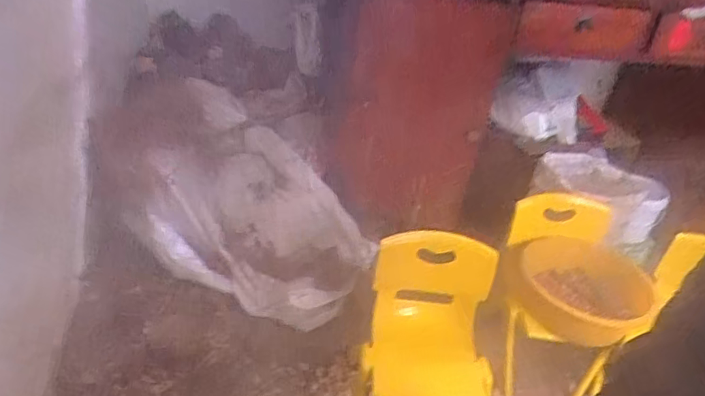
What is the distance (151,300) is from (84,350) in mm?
189

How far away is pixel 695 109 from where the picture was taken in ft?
5.048

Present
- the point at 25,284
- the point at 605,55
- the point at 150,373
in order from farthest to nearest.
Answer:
1. the point at 605,55
2. the point at 150,373
3. the point at 25,284

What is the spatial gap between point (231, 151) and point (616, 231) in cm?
113.6

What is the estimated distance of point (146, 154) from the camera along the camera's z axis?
4.320ft

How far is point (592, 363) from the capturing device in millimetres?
1419

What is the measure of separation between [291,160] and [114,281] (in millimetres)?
596

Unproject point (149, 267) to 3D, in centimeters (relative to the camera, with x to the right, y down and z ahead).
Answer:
(-53.0, 18.2, 131.6)

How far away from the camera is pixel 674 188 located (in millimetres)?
1628

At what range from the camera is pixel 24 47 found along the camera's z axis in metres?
1.066

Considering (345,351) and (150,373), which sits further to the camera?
(345,351)

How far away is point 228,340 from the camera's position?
4.497ft

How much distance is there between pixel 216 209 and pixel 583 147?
1190 mm

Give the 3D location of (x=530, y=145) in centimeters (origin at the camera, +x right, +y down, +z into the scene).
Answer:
(54.6, -16.0, 156.1)

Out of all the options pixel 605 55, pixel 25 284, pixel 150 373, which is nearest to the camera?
pixel 25 284

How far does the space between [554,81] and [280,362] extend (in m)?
1.096

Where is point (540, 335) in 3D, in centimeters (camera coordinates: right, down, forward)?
(47.7, 35.0, 129.2)

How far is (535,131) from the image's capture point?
60.30 inches

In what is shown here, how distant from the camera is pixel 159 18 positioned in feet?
4.921

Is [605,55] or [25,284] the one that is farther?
[605,55]

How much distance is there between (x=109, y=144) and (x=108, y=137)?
18 mm

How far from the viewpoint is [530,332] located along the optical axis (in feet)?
4.255

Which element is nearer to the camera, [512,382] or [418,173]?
[512,382]
